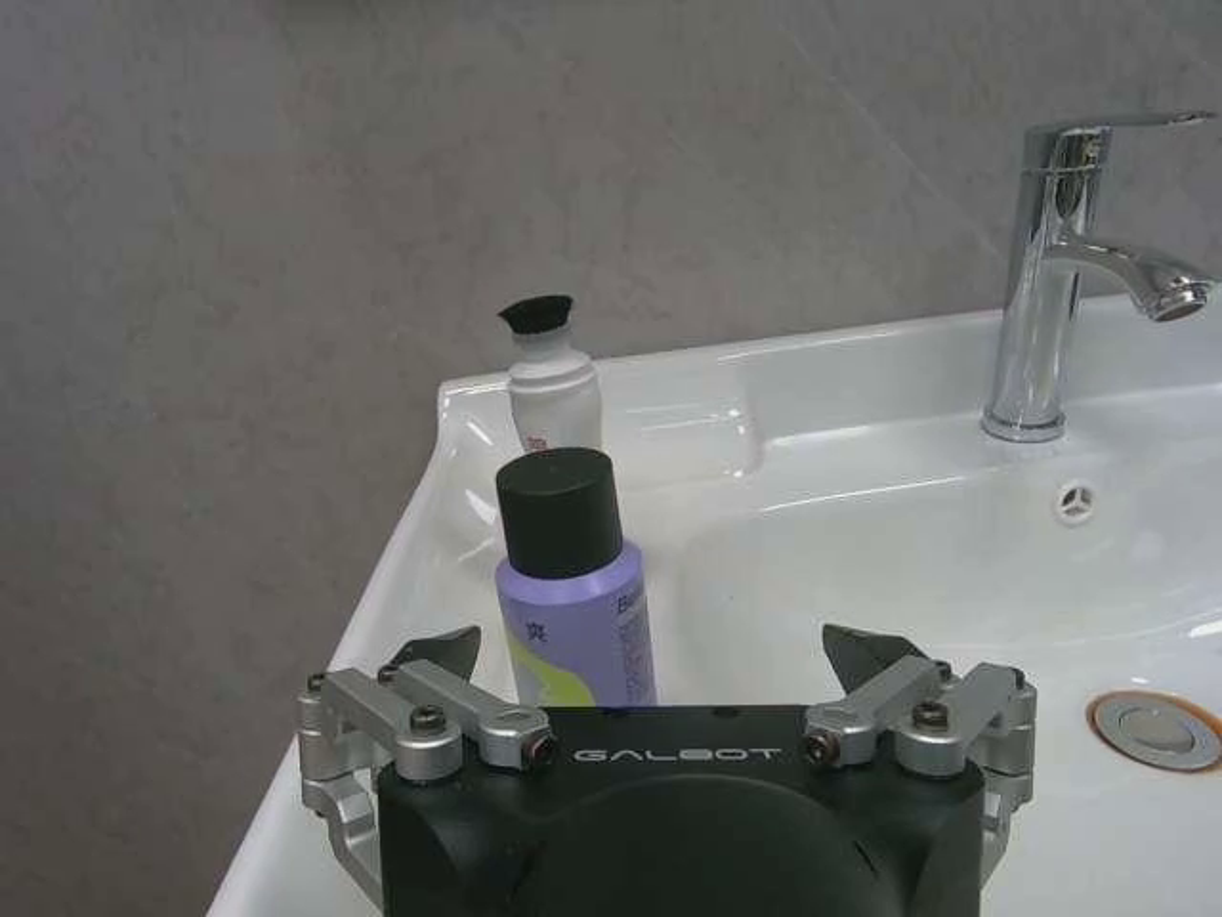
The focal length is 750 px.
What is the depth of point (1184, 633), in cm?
46.3
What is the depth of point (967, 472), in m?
0.47
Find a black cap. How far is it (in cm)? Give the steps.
Pixel: (541, 314)
Edge pixels: (507, 322), (570, 307)
Apparent span = sqrt((570 - 507)**2 + (322 - 307)**2) = 65 px
True span ~ 2.8 cm
Distance from the camera = focal length * true span / apparent span = 750 * 2.8 / 65 = 32.3 cm
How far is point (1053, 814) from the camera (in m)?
0.38
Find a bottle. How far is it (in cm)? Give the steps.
Pixel: (554, 381)
Edge pixels: (511, 379), (594, 369)
Apparent span = sqrt((594 - 511)**2 + (379 - 369)**2) = 84 px
True span ~ 3.6 cm
Distance from the camera = focal length * true span / apparent span = 750 * 3.6 / 84 = 32.1 cm
